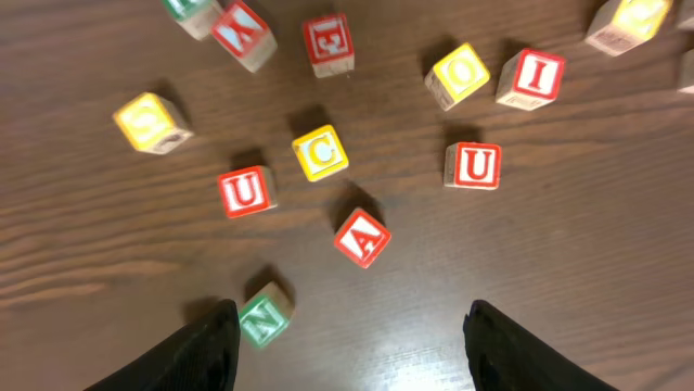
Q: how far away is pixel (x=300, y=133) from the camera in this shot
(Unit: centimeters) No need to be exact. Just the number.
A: 27
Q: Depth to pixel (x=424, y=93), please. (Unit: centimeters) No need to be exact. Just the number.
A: 27
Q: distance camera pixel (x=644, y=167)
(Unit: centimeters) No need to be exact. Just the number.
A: 27
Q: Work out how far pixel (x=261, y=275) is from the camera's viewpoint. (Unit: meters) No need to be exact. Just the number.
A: 0.27
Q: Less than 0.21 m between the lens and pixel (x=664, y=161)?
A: nope
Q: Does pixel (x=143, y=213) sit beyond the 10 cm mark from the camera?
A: yep
